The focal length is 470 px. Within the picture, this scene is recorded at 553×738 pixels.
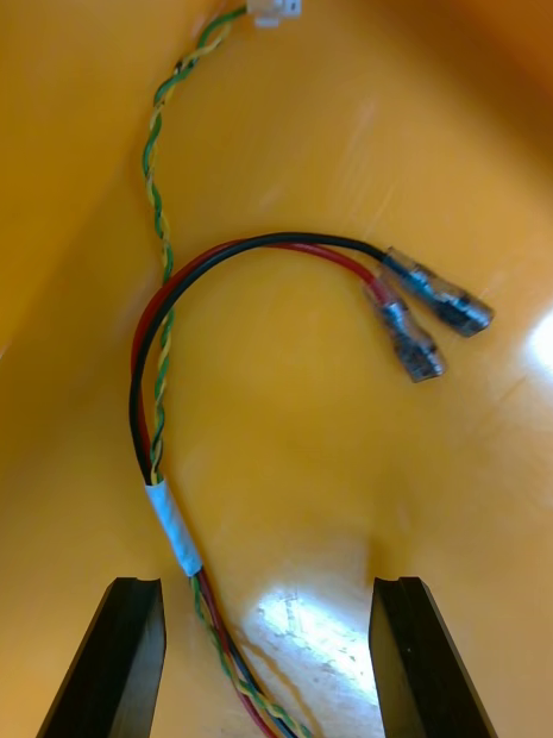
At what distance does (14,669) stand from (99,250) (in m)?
0.12

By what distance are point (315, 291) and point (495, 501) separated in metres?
0.06

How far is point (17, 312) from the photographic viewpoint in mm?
96

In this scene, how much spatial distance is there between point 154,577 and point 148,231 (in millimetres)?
80

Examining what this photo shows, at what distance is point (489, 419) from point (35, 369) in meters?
0.10

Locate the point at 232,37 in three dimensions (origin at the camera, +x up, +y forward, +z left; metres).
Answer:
(0.058, 0.080, 0.008)

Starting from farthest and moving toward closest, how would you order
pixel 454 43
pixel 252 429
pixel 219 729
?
pixel 219 729 → pixel 252 429 → pixel 454 43

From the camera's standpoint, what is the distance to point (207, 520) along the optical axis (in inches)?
4.22

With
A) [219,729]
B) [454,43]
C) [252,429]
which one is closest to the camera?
[454,43]

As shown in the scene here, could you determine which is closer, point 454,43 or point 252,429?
point 454,43

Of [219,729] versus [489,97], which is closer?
[489,97]

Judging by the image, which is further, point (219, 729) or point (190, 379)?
point (219, 729)

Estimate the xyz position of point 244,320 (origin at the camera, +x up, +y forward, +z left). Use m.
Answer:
(0.010, 0.094, 0.006)

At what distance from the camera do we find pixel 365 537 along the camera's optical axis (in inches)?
4.15

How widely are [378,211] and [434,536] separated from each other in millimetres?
70

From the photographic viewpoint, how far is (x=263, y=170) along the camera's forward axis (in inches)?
3.37

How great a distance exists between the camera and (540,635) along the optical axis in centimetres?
11.0

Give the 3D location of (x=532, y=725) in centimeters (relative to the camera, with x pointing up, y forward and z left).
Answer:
(-8.8, 11.7, -6.3)

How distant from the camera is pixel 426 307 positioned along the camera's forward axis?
0.09 metres

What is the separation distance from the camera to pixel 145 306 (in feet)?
0.31

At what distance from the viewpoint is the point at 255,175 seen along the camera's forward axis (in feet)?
0.28

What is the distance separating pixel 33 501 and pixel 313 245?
0.284ft

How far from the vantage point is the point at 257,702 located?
113 mm
